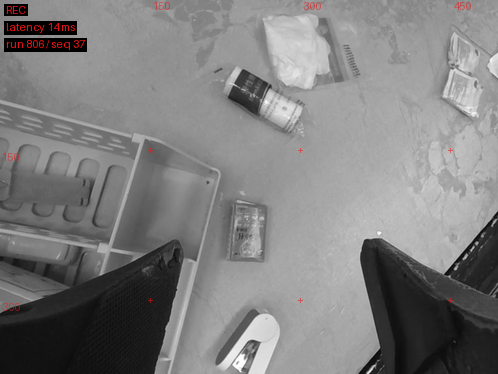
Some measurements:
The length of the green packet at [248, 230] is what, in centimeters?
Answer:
The real-world length of the green packet at [248, 230] comes to approximately 5.6 cm.
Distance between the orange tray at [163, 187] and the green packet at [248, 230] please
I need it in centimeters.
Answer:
The straight-line distance between the orange tray at [163, 187] and the green packet at [248, 230] is 9.1 cm.
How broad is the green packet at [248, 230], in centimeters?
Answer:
A grasp on the green packet at [248, 230] requires a jaw opening of about 3.3 cm.
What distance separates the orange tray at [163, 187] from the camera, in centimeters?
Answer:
Relative to the camera, the orange tray at [163, 187] sits at a depth of 32.1 cm.
